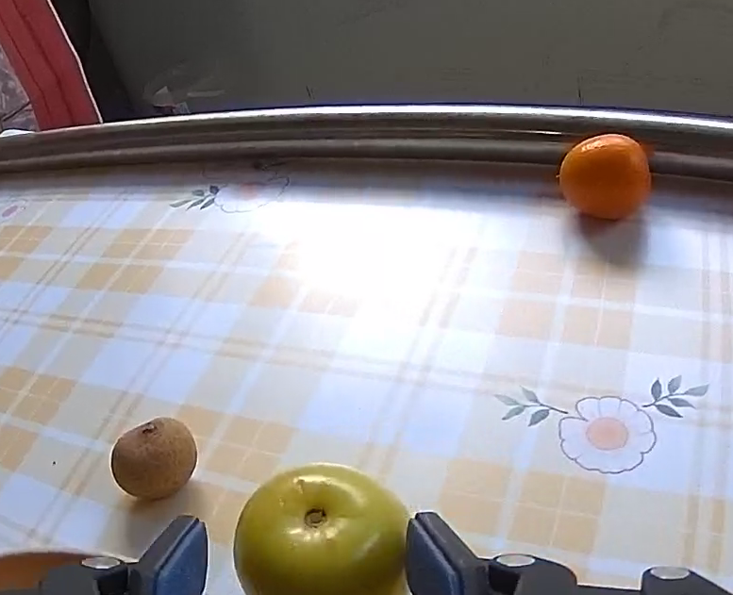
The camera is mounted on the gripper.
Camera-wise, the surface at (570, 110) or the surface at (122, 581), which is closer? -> the surface at (122, 581)
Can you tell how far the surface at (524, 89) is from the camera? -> 1.311 meters
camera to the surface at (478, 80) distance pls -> 1.336 meters
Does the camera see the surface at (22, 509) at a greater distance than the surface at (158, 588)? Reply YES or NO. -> YES
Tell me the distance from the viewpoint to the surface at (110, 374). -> 0.271 meters
